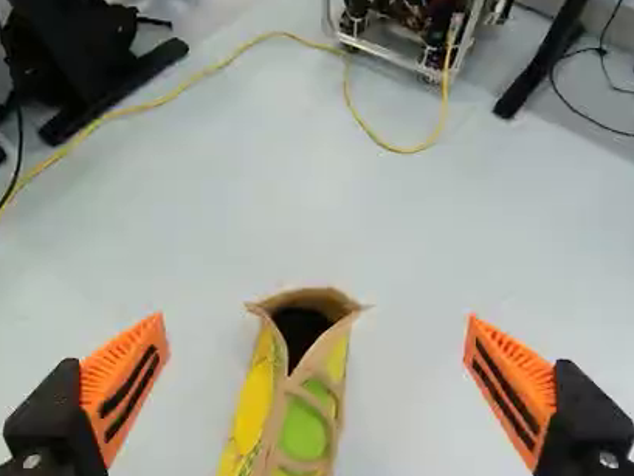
Give the 3D distance separating the spot at (31, 87) and the spot at (189, 82).
about 47.5 centimetres
Which object, the spot at (606, 281) or the spot at (189, 82), has more distance to the camera?
the spot at (189, 82)
Guess how far the spot at (580, 331) is from the lens.
about 87.3 centimetres
So is the spot at (192, 20) further from the camera than 280 centimetres, would you say?
no
Depth check: which is nearer the camera, the spot at (592, 224) or the spot at (217, 47)?
the spot at (592, 224)
Where along the depth axis is the spot at (31, 87), counting from the camera?
about 114.3 centimetres
